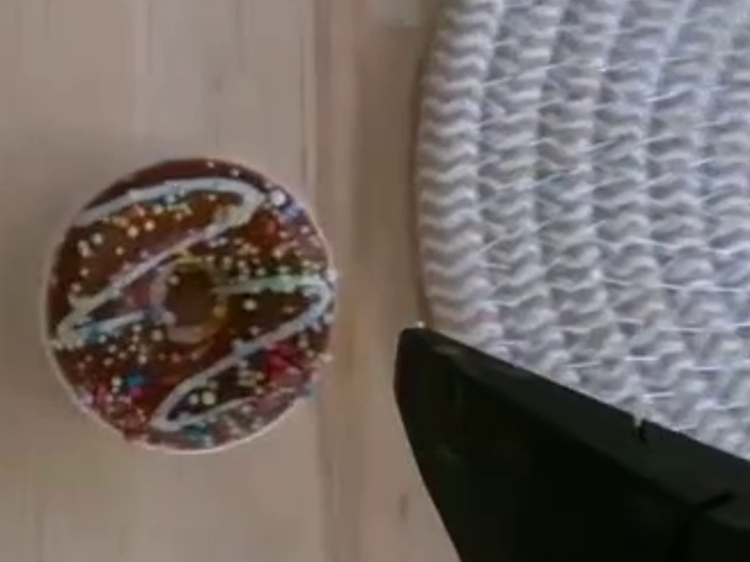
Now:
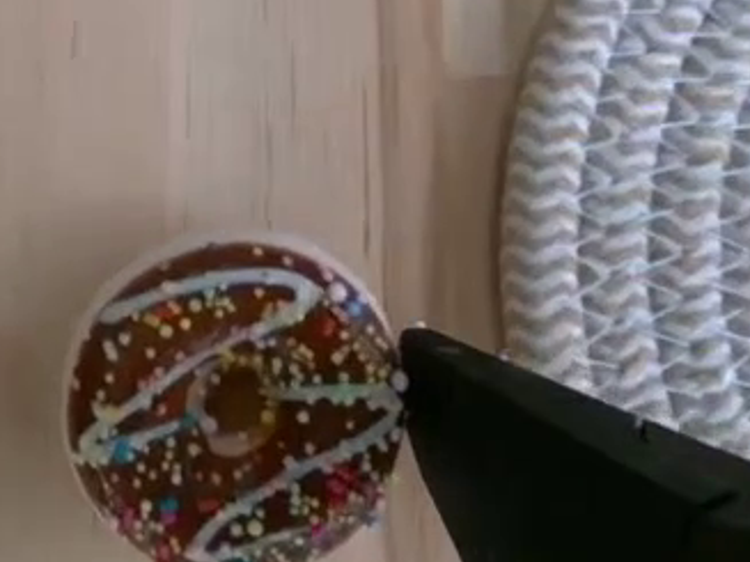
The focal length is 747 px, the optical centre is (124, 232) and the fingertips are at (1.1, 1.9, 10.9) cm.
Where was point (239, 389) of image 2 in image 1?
[193, 290]
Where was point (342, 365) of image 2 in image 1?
[282, 260]
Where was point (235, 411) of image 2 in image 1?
[190, 308]
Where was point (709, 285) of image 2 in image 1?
[582, 199]
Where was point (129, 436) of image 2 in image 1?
[101, 323]
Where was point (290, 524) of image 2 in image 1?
[239, 394]
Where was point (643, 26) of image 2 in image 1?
out of view
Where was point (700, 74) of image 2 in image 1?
[577, 24]
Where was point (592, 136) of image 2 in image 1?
[490, 75]
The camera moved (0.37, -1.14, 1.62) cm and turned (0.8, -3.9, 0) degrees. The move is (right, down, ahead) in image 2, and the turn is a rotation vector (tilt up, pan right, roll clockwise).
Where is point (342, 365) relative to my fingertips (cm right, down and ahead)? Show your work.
Same point in image 1: (282, 260)
Lens distortion: small
Corrected for the turn = (282, 260) rotated by (-0.8, 3.9, 0) degrees = (336, 271)
Disparity in y = 271 - 365 = -94 px
Pixels from centre = 271 - 232 = 39 px
Depth = (focal length × move down - pixels from centre × move ahead) / disparity = (747 × (-1.14) - 39 × 1.62) / (-94) = (-851.58 - 63.18) / (-94) = -914.76 / (-94) = 9.7 cm
Right of the camera = (x - centre x) × depth / focal length = (342 - 124) × 9.7 / 747 = 2.8 cm
Down from the camera = (y - centre y) × depth / focal length = (365 - 232) × 9.7 / 747 = 1.7 cm
From the fingertips = (right, down, depth) - fingertips = (2.8, 1.7, 9.7) - (1.1, 1.9, 10.9) = (1.7, -0.2, -1.2) cm
If I closed now, would that point be between the fingertips? yes
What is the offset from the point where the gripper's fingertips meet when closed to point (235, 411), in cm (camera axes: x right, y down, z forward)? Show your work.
Same point in image 1: (190, 308)
Lens distortion: small
Corrected for the turn = (190, 308) rotated by (-0.8, 3.9, 0) degrees = (242, 319)
Disparity in y = 319 - 411 = -92 px
Pixels from centre = 319 - 232 = 87 px
Depth = (focal length × move down - pixels from centre × move ahead) / disparity = (747 × (-1.14) - 87 × 1.62) / (-92) = (-851.58 - 140.94) / (-92) = -992.52 / (-92) = 10.8 cm
Right of the camera = (x - centre x) × depth / focal length = (235 - 124) × 10.8 / 747 = 1.6 cm
Down from the camera = (y - centre y) × depth / focal length = (411 - 232) × 10.8 / 747 = 2.6 cm
From the fingertips = (right, down, depth) - fingertips = (1.6, 2.6, 10.8) - (1.1, 1.9, 10.9) = (0.5, 0.7, -0.1) cm
If I closed now, would that point be between the fingertips? yes
